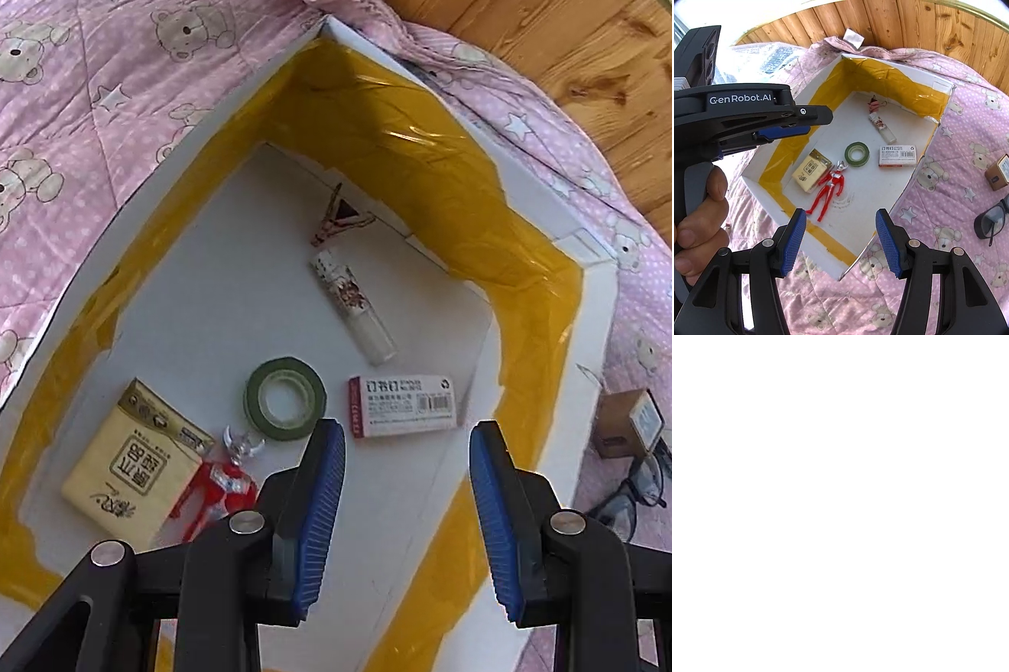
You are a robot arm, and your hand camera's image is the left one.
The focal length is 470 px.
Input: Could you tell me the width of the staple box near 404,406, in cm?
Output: 3.6 cm
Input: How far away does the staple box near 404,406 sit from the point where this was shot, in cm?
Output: 28.5 cm
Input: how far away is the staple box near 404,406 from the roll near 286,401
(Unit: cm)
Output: 7.2 cm
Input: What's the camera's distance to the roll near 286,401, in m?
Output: 0.259 m
